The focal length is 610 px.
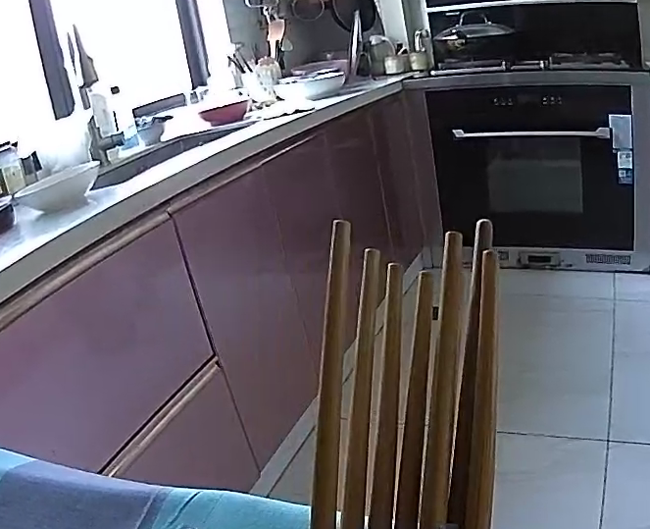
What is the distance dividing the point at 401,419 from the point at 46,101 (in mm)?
1819

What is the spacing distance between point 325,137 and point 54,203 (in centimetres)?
83.8

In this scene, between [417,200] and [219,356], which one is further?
[417,200]

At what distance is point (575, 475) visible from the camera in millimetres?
1241

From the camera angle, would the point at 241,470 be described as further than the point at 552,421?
No

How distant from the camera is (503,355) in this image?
1.778 metres

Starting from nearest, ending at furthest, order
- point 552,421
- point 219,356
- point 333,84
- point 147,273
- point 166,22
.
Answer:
point 147,273 < point 219,356 < point 552,421 < point 333,84 < point 166,22

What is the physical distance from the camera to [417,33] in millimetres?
2544

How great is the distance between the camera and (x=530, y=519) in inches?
45.24

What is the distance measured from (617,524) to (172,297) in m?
1.014

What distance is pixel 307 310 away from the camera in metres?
1.581

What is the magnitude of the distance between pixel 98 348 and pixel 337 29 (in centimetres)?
210.4

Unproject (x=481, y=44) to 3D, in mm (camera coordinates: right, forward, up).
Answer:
(574, 2186, 878)

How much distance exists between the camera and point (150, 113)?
2.092 meters

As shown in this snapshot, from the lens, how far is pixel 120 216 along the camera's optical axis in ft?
3.171

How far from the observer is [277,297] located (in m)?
1.443

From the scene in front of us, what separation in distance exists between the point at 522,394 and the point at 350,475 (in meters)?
1.561

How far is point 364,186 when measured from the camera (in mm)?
1959

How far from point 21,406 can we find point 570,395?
4.440 feet

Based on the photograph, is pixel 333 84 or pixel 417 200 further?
pixel 417 200

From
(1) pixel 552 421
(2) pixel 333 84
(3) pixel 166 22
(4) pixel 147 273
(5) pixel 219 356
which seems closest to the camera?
(4) pixel 147 273

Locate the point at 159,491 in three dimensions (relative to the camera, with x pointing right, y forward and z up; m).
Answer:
(-0.109, 0.356, -0.140)

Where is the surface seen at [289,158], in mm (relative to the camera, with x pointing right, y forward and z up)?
(-91, 1516, 271)
